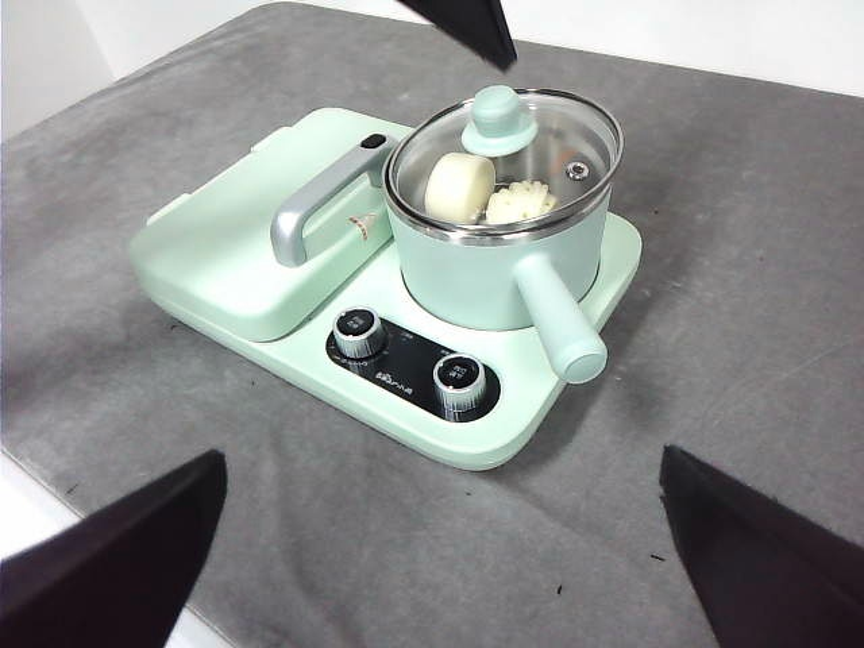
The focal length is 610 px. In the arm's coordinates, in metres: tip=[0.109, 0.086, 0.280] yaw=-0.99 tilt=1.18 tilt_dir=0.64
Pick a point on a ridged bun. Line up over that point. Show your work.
Ridged bun: at (520, 203)
Where the gripper would land: below the image
Gap right in the image: about 0.033 m
Gap up in the image: about 0.291 m
Image right, in the arm's axes = (cos(yaw), sin(yaw)) = (cos(-0.99), sin(-0.99)) = (0.549, -0.836)
Image up, in the arm's axes = (-sin(yaw), cos(yaw)) = (0.836, 0.549)
Move = gap right * image right + gap up * image up = 0.033 * (0.549, -0.836) + 0.291 * (0.836, 0.549) = (0.261, 0.132) m
New position = tip + move = (0.109, 0.086) + (0.261, 0.132) = (0.370, 0.218) m
Length of the move = sqrt(0.261^2 + 0.132^2) = 0.292 m
Already lined up (within 0.02 m)? 0.292 >= 0.02, so no
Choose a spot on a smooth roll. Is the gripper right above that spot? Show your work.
Smooth roll: at (458, 186)
Where the gripper would land: below the image
Gap right in the image: about -0.009 m
Gap up in the image: about 0.314 m
Image right, in the arm's axes = (cos(yaw), sin(yaw)) = (cos(-0.99), sin(-0.99)) = (0.549, -0.836)
Image up, in the arm's axes = (-sin(yaw), cos(yaw)) = (0.836, 0.549)
Move = gap right * image right + gap up * image up = -0.009 * (0.549, -0.836) + 0.314 * (0.836, 0.549) = (0.258, 0.180) m
New position = tip + move = (0.109, 0.086) + (0.258, 0.180) = (0.367, 0.266) m
Length of the move = sqrt(0.258^2 + 0.180^2) = 0.315 m
Lined up (within 0.02 m)? 0.315 >= 0.02, so no
